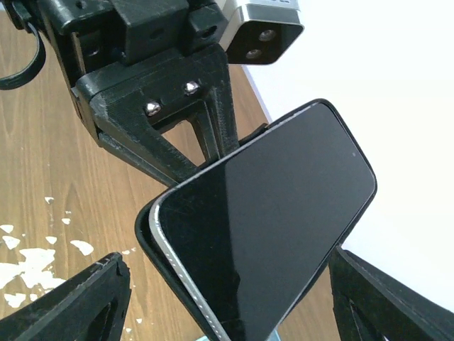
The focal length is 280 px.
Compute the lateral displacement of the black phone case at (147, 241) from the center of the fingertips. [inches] 1.4 inches to the left.
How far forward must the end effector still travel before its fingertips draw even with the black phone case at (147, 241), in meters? 0.020 meters.
